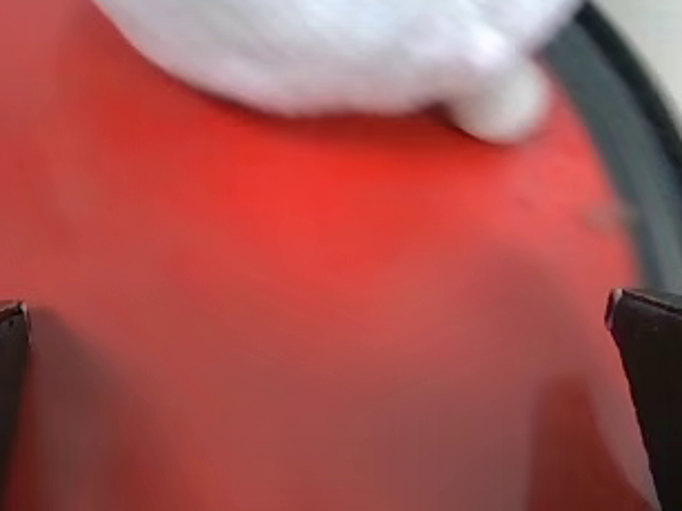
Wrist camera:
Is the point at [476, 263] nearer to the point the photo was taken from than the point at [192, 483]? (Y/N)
N
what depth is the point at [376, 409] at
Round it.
11 cm
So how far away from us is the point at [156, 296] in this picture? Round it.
11 cm
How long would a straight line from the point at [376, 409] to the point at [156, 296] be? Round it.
3 cm
